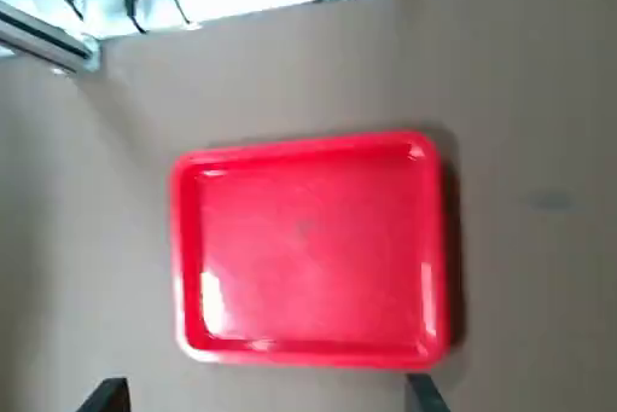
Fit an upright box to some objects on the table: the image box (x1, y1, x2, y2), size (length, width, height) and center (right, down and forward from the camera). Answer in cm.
red plastic tray: [170, 132, 449, 369], [32.9, 26.2, 3.2], [-0.9, 5.6, 56.4] cm

